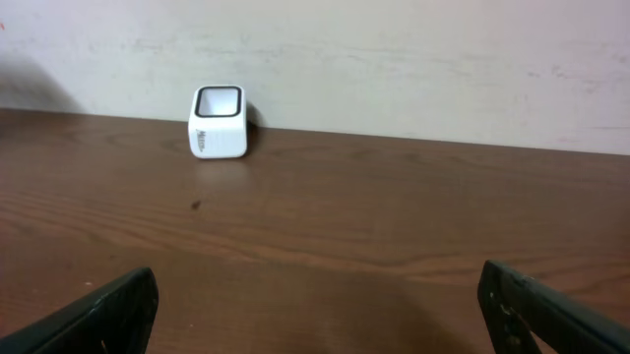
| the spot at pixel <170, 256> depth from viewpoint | 32.8 cm |
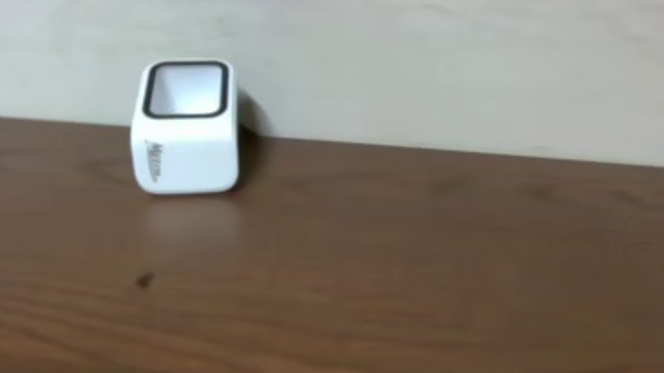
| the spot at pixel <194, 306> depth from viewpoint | 38.0 cm |
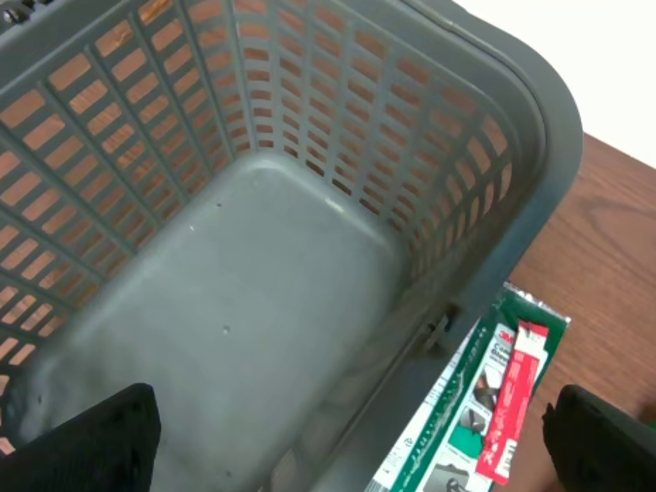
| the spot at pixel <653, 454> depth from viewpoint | 6.2 cm |
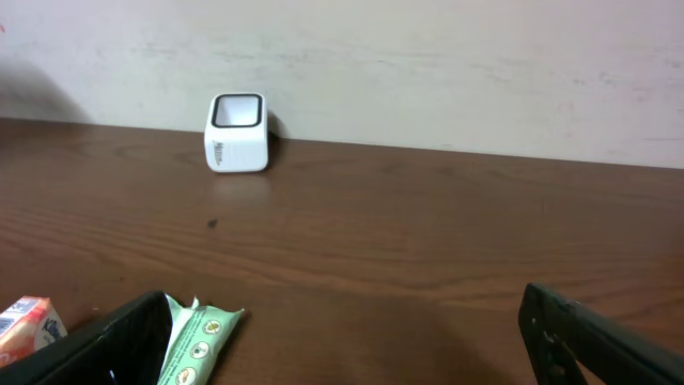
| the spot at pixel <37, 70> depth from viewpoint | 62.5 cm |
